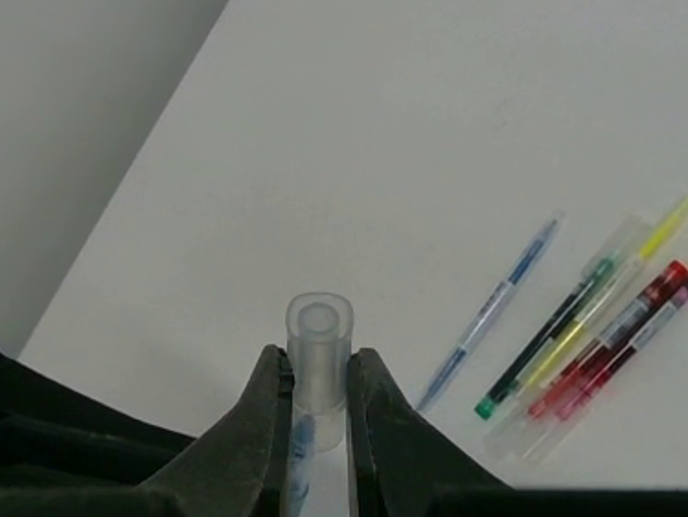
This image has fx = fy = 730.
is the spot at [26, 352] nearer to camera compared to the spot at [541, 313]
Yes or no?
no
Let me know whether the spot at [252, 429] is farther from the camera than 150 mm. Yes or no?
no
distance from camera to the spot at [22, 230]? Give it in millimetres.
723 mm
What's the distance from my viewpoint to the spot at [642, 243]? Give it in millimetres.
393 mm
Which one's further back, the spot at [273, 22] or the spot at [484, 440]?
the spot at [273, 22]
need distance the spot at [252, 429] to the spot at [642, 243]
Give it in millimetres.
344 mm
